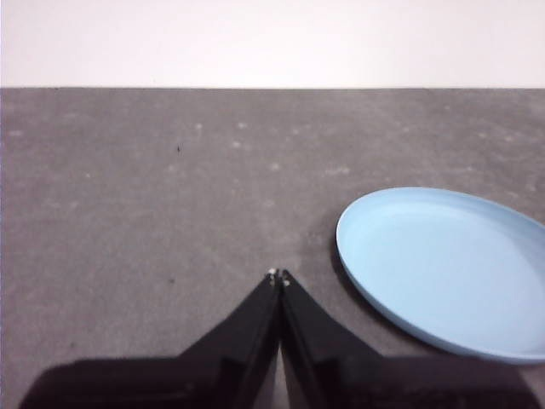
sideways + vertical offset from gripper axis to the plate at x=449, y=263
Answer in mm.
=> Right 146 mm, down 92 mm.
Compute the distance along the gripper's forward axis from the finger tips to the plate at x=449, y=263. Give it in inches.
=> 7.1 in.
